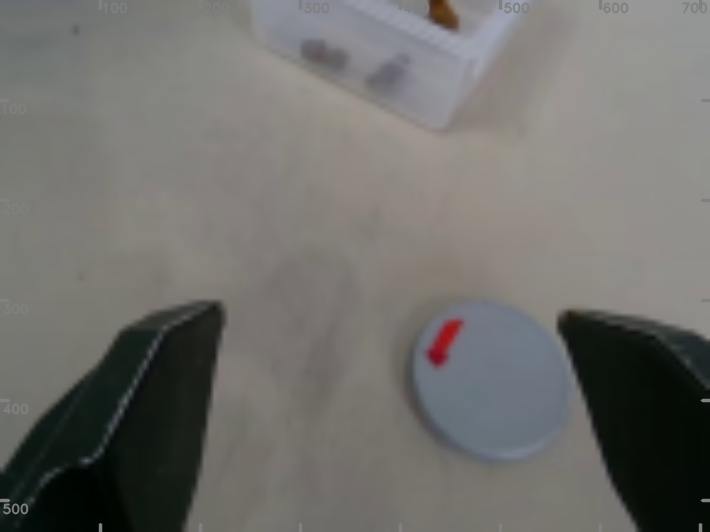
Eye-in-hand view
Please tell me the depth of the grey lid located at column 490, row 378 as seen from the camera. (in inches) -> 6.3 inches.
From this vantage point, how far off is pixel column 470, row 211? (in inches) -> 8.5 inches.
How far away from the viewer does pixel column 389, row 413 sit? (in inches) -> 6.7 inches.
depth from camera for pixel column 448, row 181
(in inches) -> 8.7 inches.
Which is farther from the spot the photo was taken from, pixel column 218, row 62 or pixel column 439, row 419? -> Pixel column 218, row 62.
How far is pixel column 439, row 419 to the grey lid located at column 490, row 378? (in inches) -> 0.8 inches.
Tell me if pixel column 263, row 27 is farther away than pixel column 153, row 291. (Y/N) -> Y.
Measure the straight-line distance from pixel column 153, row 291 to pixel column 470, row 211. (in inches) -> 4.7 inches.
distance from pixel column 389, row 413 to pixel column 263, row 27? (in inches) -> 6.8 inches.
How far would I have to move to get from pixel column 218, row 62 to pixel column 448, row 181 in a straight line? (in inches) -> 4.5 inches.
